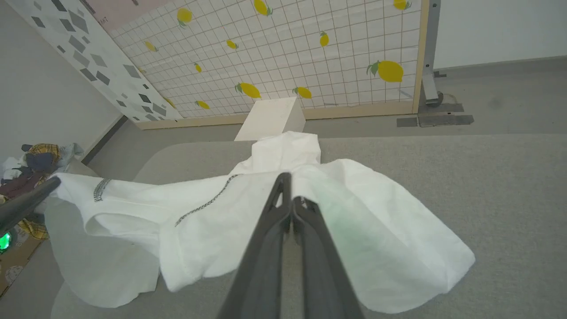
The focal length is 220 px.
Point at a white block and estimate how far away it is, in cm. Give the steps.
Position in the image: (276, 118)
Opposite edges: (243, 123), (302, 112)
Size in pixels = √((302 - 243)² + (123 - 112)²) = 60 px
Actual size ≈ 26.7 cm
Distance = focal length × actual size / size in pixels = 220 × 26.7 / 60 = 97.9 cm
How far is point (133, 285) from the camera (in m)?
0.371
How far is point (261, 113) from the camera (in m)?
0.981
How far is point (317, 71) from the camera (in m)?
0.843
